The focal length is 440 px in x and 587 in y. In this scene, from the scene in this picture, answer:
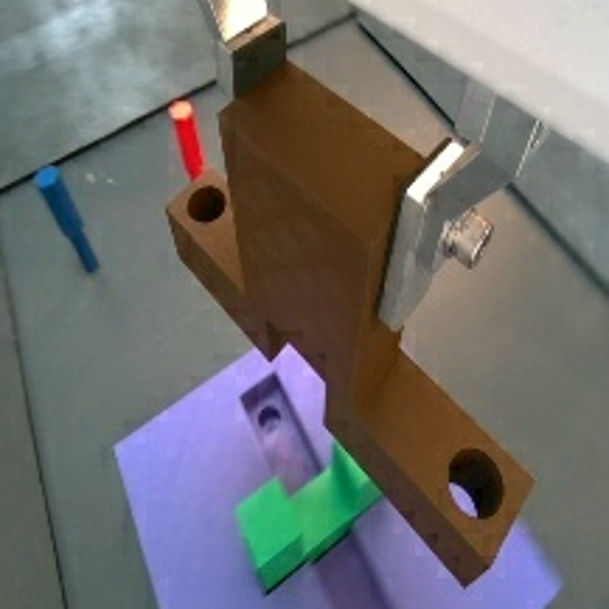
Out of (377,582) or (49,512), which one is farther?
(49,512)

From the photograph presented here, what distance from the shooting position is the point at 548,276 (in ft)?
1.516

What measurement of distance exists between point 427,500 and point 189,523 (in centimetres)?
20.4

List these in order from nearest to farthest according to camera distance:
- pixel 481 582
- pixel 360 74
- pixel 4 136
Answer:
pixel 481 582 < pixel 4 136 < pixel 360 74

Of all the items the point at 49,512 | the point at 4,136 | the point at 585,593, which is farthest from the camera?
the point at 4,136

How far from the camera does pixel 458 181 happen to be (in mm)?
103

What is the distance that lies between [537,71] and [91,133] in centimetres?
61.2

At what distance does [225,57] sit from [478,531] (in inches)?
5.93

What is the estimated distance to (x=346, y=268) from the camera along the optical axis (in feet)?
0.424

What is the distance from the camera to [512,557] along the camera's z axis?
0.968ft

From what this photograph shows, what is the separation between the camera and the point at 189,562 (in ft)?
0.979

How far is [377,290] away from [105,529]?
1.076 ft

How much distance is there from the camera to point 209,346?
43.6cm

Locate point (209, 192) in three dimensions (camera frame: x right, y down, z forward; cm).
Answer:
(-5.2, -4.6, 23.8)

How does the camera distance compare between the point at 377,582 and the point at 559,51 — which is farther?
the point at 377,582

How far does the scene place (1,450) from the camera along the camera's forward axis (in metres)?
0.363

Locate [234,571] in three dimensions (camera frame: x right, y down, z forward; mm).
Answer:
(-48, 137, 296)

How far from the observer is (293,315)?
17.5 cm

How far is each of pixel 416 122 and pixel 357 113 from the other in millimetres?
470

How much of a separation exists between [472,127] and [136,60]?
23.10 inches

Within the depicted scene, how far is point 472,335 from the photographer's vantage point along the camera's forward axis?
433 millimetres

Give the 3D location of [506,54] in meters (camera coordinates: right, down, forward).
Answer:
(0.029, -0.027, 0.063)

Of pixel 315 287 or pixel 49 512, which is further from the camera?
pixel 49 512
